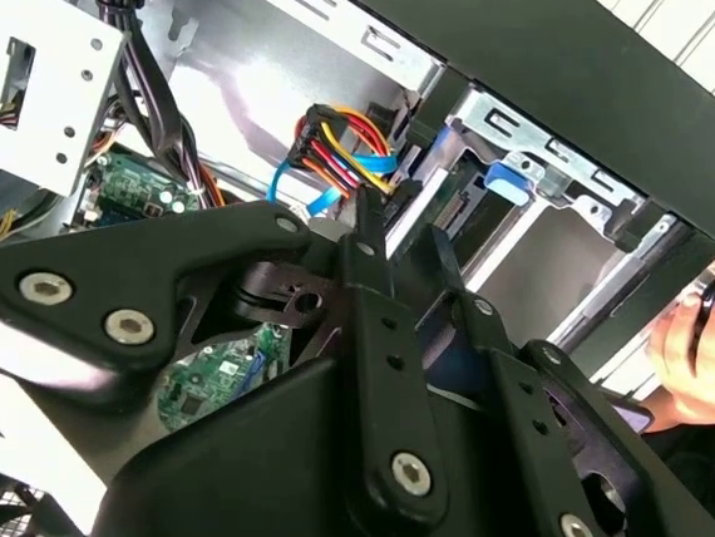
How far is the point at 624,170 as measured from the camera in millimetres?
168

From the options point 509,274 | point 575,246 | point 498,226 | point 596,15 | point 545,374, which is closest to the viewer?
point 545,374

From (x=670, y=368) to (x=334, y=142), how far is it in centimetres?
38.9

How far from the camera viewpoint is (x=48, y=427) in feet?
0.217

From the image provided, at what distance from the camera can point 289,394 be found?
0.258 ft

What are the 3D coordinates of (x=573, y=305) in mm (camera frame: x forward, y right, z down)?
(208, 91, 16)

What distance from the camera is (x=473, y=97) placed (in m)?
0.156

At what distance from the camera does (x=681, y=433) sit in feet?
1.735

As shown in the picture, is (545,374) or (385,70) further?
(385,70)

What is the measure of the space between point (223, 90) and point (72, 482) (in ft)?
0.941

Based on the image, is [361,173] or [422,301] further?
[361,173]

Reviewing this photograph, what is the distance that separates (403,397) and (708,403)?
0.462 m

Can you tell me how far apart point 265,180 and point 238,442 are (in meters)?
0.293

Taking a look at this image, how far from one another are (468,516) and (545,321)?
19.4 centimetres

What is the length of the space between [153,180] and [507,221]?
0.758ft

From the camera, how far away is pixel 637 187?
0.565 ft

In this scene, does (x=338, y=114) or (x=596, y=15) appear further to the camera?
(x=338, y=114)

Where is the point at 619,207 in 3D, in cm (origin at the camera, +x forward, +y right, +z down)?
(18.8, 10.0, -2.3)

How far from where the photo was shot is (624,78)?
15.2cm

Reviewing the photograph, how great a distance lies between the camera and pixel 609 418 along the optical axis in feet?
0.352

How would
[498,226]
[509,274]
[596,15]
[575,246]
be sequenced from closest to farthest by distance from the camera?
1. [596,15]
2. [498,226]
3. [575,246]
4. [509,274]

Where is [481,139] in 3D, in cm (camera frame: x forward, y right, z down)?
(19.0, 4.7, -4.9)

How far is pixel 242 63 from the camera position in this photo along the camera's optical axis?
0.999 ft
